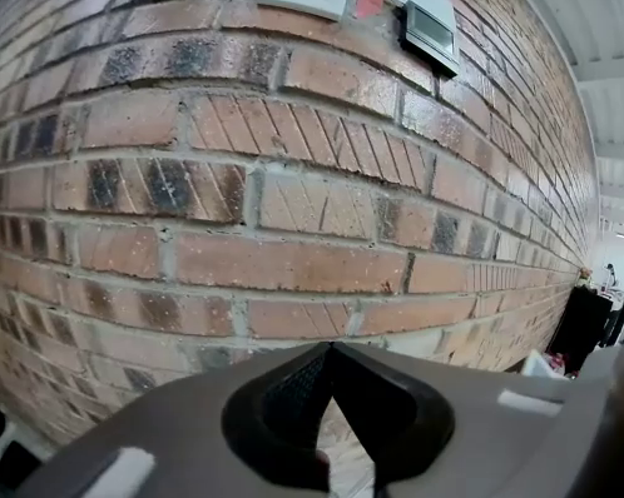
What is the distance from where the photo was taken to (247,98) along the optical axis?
0.134 meters

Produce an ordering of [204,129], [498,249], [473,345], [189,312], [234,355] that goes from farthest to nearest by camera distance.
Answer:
[473,345], [498,249], [234,355], [189,312], [204,129]

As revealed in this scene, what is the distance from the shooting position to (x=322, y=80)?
0.459 ft

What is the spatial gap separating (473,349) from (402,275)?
13.16 inches

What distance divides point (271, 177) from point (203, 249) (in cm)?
8.7

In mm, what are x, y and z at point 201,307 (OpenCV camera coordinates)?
(-110, 56, 169)

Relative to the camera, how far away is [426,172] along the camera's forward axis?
7.17 inches

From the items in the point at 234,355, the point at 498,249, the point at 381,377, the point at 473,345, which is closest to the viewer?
the point at 381,377

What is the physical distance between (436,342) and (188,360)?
36.3 cm

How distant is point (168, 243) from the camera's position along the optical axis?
0.150 m

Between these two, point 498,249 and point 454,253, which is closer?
point 454,253

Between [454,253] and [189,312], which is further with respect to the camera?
[454,253]

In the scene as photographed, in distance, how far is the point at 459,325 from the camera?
26.5 centimetres

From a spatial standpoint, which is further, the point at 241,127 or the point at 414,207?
the point at 414,207

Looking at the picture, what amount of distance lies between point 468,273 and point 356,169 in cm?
23.9

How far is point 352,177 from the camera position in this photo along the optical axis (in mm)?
169

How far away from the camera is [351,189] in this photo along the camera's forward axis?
0.561ft

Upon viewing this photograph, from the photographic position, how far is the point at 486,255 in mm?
240

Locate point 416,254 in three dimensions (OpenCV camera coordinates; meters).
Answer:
(0.124, 0.006, 0.204)

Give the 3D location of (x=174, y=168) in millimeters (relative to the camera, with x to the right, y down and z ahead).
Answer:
(-116, -68, 136)

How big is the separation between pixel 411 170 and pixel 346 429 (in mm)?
436

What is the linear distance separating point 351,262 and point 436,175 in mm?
144

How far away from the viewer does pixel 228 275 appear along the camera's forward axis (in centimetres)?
16.8
